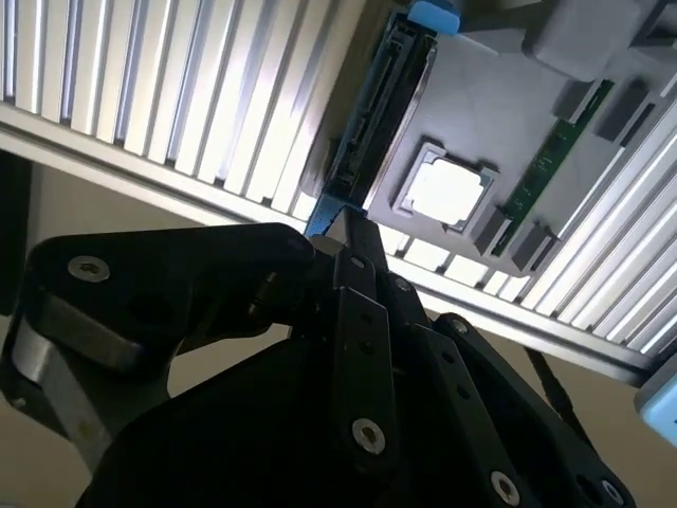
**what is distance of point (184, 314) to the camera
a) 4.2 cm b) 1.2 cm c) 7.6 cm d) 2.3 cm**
c)

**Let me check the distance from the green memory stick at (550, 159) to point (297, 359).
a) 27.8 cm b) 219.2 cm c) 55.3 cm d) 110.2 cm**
a)

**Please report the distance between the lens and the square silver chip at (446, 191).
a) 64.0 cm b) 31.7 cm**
b)

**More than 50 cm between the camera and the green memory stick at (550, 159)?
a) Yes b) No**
b)

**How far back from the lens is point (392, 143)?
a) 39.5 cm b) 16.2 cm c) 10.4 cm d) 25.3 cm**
b)

